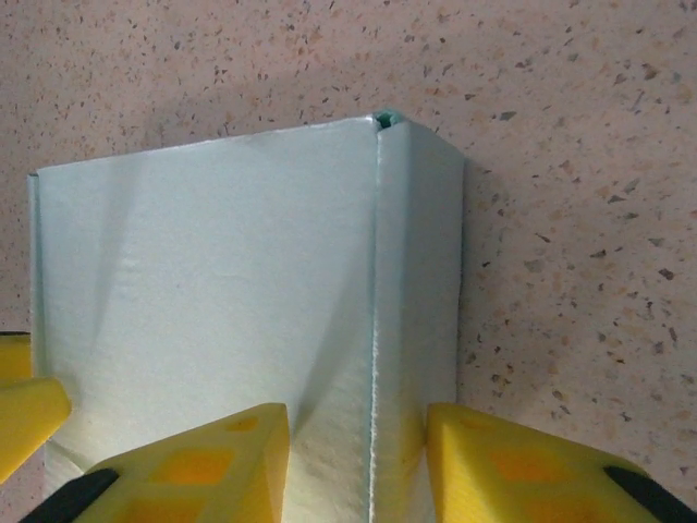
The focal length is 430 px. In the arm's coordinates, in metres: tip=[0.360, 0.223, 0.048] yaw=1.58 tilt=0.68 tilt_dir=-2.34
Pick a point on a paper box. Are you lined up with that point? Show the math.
Paper box: pixel (219, 277)
Going straight down, the gripper lands at: (356, 424)
Gap right in the image ≈ -0.037 m
Gap up in the image ≈ 0.031 m
Image right, in the arm's axes = (cos(yaw), sin(yaw)) = (cos(1.58), sin(1.58)) = (-0.009, 1.000)
Image up, in the arm's axes = (-sin(yaw), cos(yaw)) = (-1.000, -0.009)
Move = gap right × image right + gap up × image up = -0.037 × (-0.009, 1.000) + 0.031 × (-1.000, -0.009) = (-0.031, -0.037) m
Goal = tip + move = (0.360, 0.223) + (-0.031, -0.037) = (0.329, 0.186) m
Length of the move = √((-0.031)² + (-0.037)²) = 0.048 m
Lined up (within 0.02 m)? 0.048 ≥ 0.02, so no
